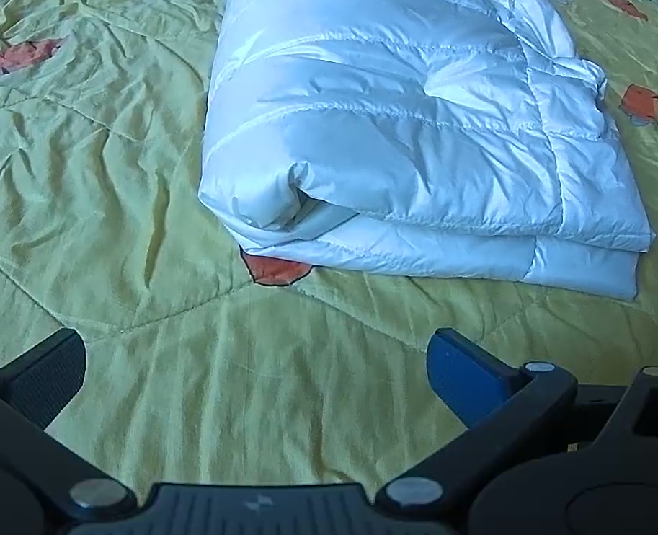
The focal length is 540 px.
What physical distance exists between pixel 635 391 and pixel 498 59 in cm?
34.0

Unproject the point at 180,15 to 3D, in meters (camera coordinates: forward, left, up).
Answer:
(0.545, 0.164, 0.285)

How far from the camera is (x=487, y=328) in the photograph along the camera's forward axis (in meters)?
0.34

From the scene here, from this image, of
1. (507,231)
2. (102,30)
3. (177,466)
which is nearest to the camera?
(177,466)

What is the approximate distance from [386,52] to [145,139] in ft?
0.68

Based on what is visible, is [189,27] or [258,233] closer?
[258,233]

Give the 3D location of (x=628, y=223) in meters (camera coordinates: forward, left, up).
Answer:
(0.337, -0.213, 0.025)

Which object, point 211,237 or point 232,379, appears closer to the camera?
point 232,379

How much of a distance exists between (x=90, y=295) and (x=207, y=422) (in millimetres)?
114

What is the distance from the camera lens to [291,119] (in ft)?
1.04

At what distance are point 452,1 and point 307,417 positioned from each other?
0.33 m

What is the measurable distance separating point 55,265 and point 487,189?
283 millimetres

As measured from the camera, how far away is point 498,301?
357 millimetres

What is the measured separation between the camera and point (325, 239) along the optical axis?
34.8 centimetres

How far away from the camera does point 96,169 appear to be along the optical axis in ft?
1.27

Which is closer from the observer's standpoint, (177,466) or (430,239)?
(177,466)

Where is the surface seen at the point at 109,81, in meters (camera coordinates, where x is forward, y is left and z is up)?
(0.460, 0.208, 0.176)

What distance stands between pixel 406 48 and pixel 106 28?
364 millimetres

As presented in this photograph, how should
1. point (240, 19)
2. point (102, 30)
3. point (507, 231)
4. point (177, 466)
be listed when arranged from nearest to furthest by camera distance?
point (177, 466) → point (507, 231) → point (240, 19) → point (102, 30)

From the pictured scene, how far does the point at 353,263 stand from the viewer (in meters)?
0.35

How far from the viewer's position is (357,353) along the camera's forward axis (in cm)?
32.4

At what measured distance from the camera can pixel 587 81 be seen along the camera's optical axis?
37.6cm

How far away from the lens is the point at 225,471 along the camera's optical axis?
26.8 centimetres
